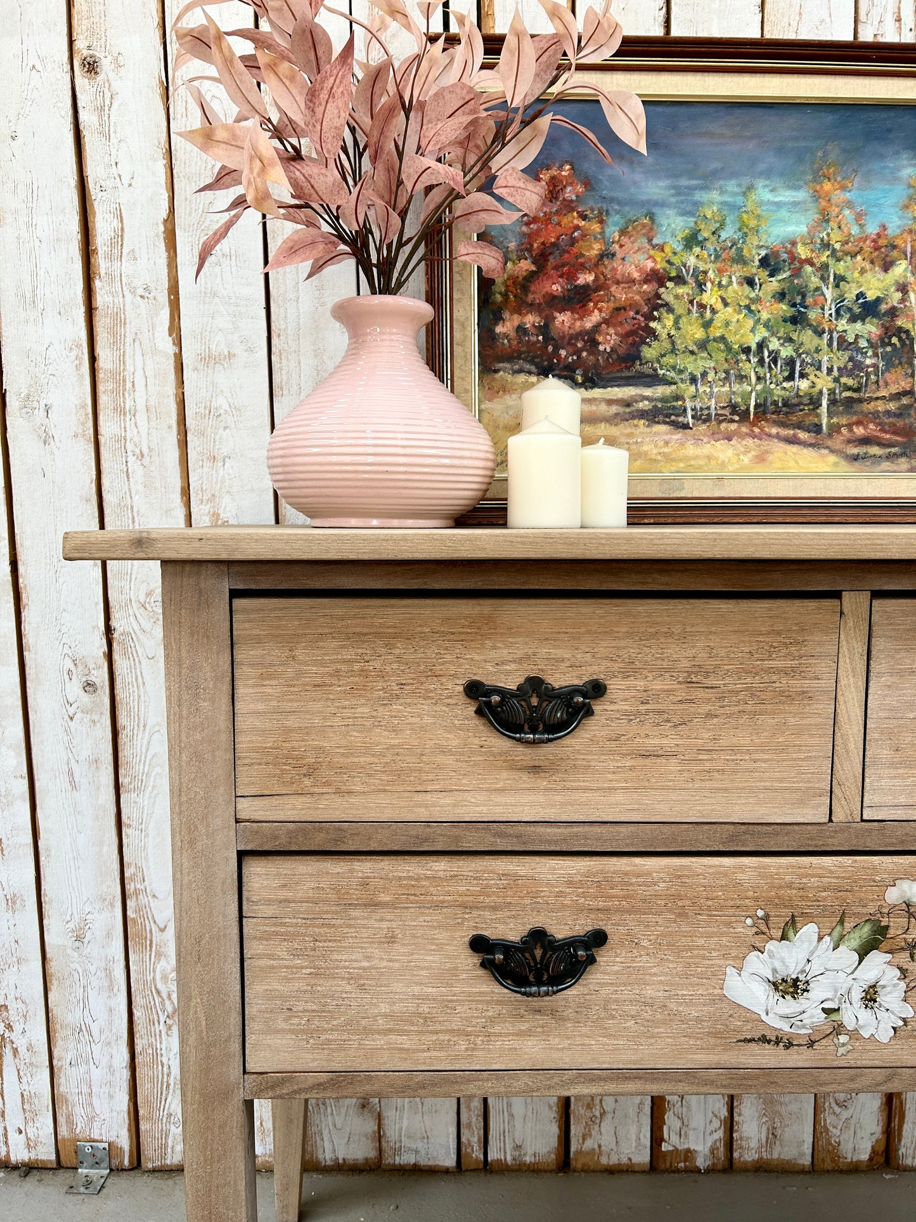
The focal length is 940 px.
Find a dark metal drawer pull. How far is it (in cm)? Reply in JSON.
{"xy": [539, 961], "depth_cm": 69.9}
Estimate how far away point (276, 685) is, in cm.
68.4
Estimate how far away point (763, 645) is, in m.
0.688
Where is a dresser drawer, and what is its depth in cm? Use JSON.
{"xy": [619, 763], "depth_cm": 69.5}
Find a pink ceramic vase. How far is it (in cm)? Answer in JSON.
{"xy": [380, 433], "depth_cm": 74.2}
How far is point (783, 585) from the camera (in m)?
0.683
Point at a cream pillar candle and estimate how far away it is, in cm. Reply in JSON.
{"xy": [545, 477], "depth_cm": 74.4}
